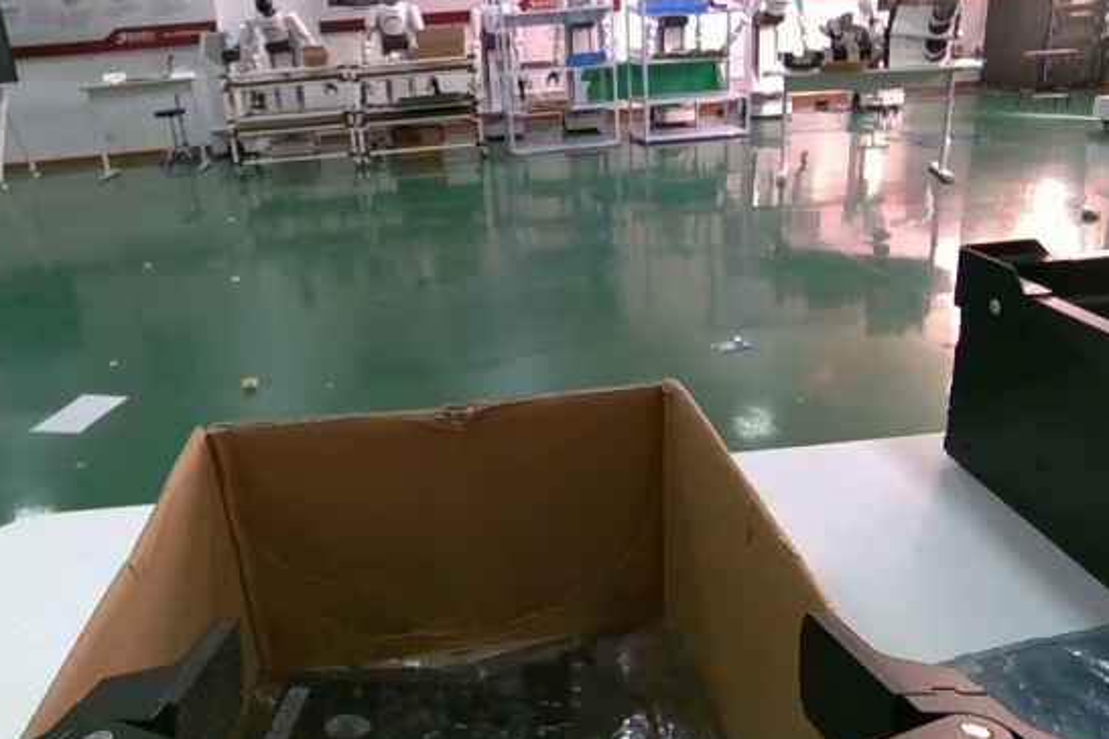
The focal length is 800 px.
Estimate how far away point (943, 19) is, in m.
4.071
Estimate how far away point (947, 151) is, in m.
5.261
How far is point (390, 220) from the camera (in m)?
5.078
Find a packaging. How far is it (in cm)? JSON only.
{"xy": [380, 536], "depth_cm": 41.7}
